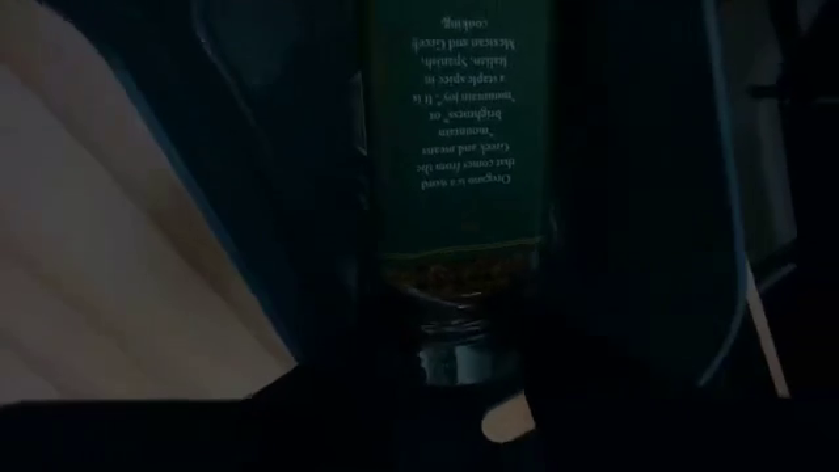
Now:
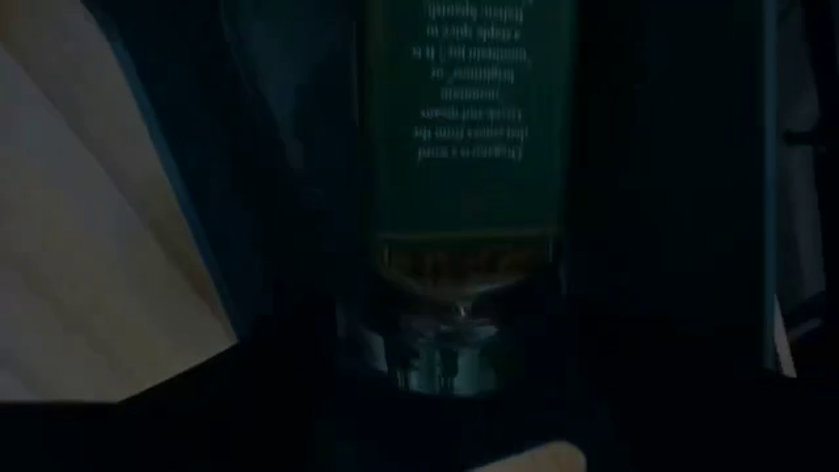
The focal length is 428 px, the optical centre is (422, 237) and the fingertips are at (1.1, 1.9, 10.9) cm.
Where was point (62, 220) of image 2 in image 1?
[65, 219]
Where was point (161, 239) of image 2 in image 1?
[164, 229]
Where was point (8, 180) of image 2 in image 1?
[8, 182]
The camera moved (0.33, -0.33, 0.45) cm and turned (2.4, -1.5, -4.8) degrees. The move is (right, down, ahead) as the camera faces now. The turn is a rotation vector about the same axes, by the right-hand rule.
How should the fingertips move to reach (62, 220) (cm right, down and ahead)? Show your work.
In image 1: (65, 219)
Lens distortion: small
Without the rotation = (65, 219) rotated by (-2.4, 1.5, 4.8) degrees = (86, 208)
Disparity in x = 86 - 62 = 24 px
Pixels from centre = 86 - 422 = -336 px
Depth = (focal length * move right - pixels from centre * move ahead) / disparity = (428 * 0.33 - (-336) * 0.45) / 24 = (141.24 - (-151.2)) / 24 = 292.44 / 24 = 12.2 cm
Right of the camera = (x - centre x) * depth / focal length = (62 - 422) * 12.2 / 428 = -10.3 cm
Down from the camera = (y - centre y) * depth / focal length = (220 - 237) * 12.2 / 428 = -0.5 cm
From the fingertips = (right, down, depth) - fingertips = (-10.3, -0.5, 12.2) - (1.1, 1.9, 10.9) = (-11.4, -2.4, 1.3) cm
If I closed now, would that point be between the fingertips? no
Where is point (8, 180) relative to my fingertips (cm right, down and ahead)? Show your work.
In image 1: (8, 182)
Lens distortion: small
Without the rotation = (8, 182) rotated by (-2.4, 1.5, 4.8) degrees = (37, 168)
Disparity in x = 37 - 8 = 29 px
Pixels from centre = 37 - 422 = -385 px
Depth = (focal length * move right - pixels from centre * move ahead) / disparity = (428 * 0.33 - (-385) * 0.45) / 29 = (141.24 - (-173.25)) / 29 = 314.49 / 29 = 10.8 cm
Right of the camera ≈ -10.6 cm
Down from the camera ≈ -1.5 cm
From the fingertips = (right, down, depth) - fingertips = (-10.6, -1.5, 10.8) - (1.1, 1.9, 10.9) = (-11.7, -3.4, -0.1) cm
If I closed now, would that point be between the fingertips? no
